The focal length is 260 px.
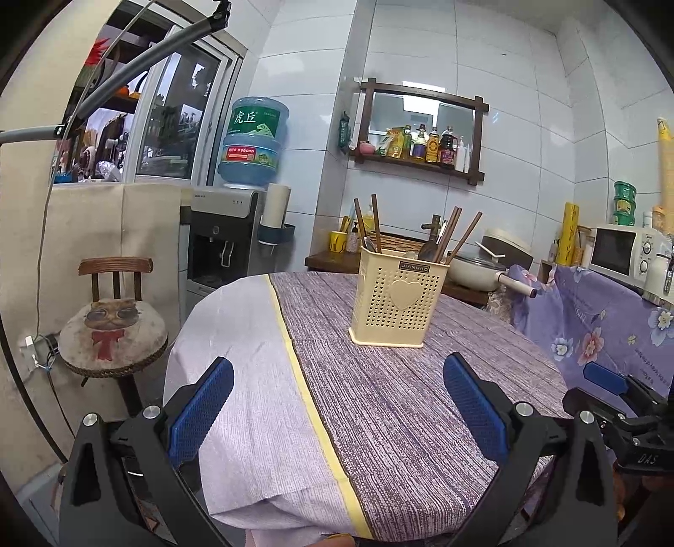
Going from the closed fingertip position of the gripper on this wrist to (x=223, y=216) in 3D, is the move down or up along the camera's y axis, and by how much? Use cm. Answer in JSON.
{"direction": "up", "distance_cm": 28.8}

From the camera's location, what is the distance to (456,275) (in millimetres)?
997

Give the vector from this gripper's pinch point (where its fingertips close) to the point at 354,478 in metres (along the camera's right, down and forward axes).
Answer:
(0.014, 0.131, 0.043)

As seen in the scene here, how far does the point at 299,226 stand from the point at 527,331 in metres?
1.061

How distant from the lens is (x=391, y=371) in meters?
0.350

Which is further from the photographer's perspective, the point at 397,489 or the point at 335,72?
the point at 335,72

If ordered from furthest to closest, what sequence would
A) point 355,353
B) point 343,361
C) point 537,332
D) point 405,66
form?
point 405,66
point 537,332
point 355,353
point 343,361

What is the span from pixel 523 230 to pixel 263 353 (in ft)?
5.024

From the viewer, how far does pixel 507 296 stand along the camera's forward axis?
90.1 centimetres

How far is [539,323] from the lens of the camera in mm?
814

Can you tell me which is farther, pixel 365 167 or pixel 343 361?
pixel 365 167

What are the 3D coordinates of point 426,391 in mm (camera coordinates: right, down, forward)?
(119, 146, 312)

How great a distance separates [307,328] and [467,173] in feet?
4.056

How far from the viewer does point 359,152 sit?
4.233 ft

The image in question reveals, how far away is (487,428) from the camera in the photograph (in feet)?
0.212

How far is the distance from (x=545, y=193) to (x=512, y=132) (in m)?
0.417

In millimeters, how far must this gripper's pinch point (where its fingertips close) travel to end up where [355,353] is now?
270

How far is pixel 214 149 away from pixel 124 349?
986 mm

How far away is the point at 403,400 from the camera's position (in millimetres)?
288

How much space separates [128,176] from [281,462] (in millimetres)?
969

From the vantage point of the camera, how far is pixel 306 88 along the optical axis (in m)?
0.970

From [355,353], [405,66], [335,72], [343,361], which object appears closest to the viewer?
[343,361]

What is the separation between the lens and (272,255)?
1.141 m

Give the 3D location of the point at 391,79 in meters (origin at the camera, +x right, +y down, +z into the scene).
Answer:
(0.331, -1.248, 1.199)

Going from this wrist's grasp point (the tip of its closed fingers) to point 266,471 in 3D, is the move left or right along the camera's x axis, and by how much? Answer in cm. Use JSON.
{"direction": "left", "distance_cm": 5.9}

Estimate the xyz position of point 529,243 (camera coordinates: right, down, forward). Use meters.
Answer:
(1.138, -0.234, 1.214)

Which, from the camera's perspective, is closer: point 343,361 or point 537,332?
point 343,361
